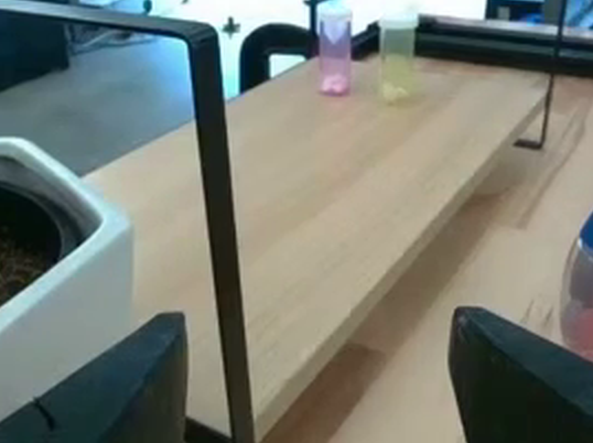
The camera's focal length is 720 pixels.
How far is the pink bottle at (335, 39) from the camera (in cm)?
51.5
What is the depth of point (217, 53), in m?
0.174
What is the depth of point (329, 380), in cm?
32.8
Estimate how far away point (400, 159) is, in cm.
42.5
